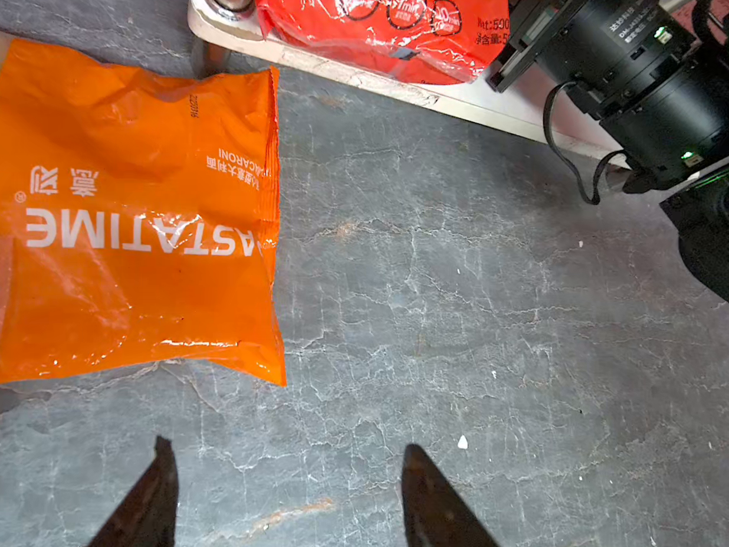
Q: Order the surface at (299,264) and the surface at (65,188) by distance to the camera: which is closest?
A: surface at (65,188)
Q: Order the surface at (324,164) and the surface at (728,181) by distance to the camera: which is closest?
A: surface at (728,181)
Q: Order the surface at (50,367) and the surface at (133,389) by distance to the camera: which is closest?
A: surface at (50,367)
Q: Length of the straight line joining the surface at (50,367) and the surface at (621,258), in cm?
A: 52.1
